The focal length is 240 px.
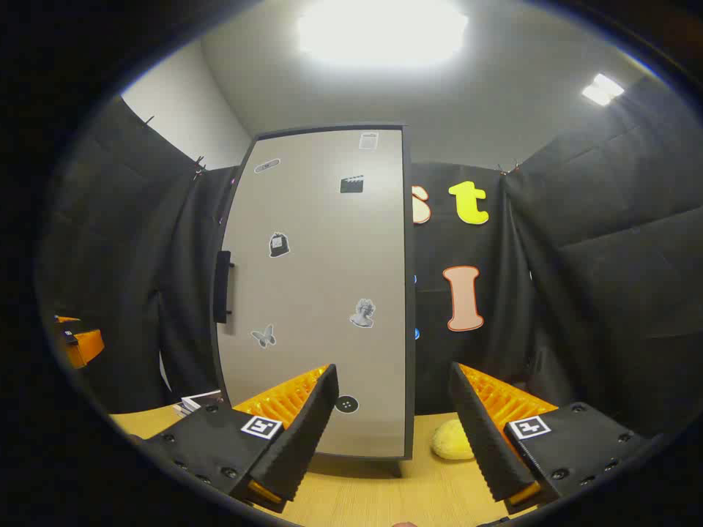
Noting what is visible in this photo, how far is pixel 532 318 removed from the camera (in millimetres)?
658

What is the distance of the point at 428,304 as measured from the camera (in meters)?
0.807

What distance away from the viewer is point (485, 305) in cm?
77.1

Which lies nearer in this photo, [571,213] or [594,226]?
[594,226]

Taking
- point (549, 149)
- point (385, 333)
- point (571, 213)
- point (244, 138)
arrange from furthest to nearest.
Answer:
point (244, 138) → point (549, 149) → point (571, 213) → point (385, 333)

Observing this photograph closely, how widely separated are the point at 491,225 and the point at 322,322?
0.863 metres

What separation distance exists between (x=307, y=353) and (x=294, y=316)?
7.9 centimetres

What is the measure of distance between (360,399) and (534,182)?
3.391 ft

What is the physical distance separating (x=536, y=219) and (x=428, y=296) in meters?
0.554

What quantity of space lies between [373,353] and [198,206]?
4.503ft

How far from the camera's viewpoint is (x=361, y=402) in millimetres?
345

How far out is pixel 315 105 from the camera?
1858 millimetres

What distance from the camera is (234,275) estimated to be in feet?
1.476

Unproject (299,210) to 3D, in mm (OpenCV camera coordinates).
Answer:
(-104, -117, 446)

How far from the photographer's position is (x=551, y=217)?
1.959 feet

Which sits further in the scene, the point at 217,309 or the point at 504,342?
the point at 504,342

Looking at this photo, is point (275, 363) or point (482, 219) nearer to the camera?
point (275, 363)

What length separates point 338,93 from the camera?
166.9cm

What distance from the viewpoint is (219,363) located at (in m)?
0.418

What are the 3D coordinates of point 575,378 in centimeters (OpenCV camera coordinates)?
(64.5, 40.0, 37.6)

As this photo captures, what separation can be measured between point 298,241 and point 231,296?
0.196 meters

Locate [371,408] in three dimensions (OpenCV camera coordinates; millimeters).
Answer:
(22, 288, 339)

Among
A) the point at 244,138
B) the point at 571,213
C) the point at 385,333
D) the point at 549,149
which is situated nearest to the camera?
the point at 385,333
